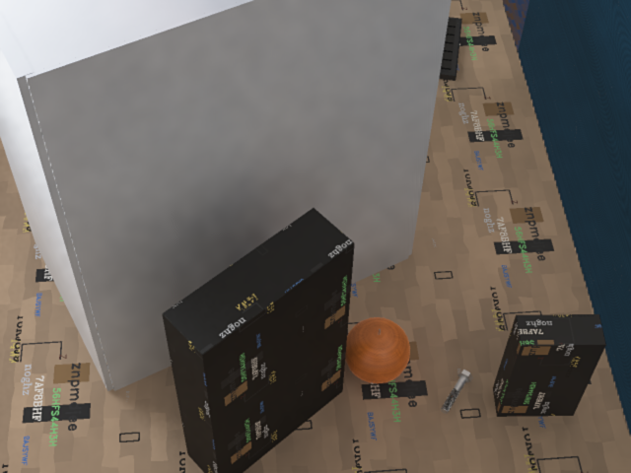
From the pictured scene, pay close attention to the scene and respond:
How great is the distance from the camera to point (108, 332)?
3.743 ft

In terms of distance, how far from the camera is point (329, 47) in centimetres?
98.1

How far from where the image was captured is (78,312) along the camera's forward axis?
46.28 inches

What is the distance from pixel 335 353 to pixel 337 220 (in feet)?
0.525

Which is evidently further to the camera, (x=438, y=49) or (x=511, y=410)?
(x=511, y=410)

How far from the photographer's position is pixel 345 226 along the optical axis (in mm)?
1226

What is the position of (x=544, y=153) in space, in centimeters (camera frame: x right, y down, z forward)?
(32.6, -11.9, 147.8)

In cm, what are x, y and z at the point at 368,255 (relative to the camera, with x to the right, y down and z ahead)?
(6.6, 2.4, 130.4)

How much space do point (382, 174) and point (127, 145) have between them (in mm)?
348

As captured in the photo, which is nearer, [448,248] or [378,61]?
[378,61]

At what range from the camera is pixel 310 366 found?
3.670 ft

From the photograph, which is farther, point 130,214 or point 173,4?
point 130,214

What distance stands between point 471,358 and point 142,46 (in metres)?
0.612

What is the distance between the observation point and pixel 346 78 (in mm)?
1027

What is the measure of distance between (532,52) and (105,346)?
1503mm

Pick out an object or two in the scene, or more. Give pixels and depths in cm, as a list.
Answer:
- bolt (456, 389): 123.1 cm

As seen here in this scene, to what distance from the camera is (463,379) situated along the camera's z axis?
124.0cm

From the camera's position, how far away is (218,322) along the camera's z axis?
94.5 cm
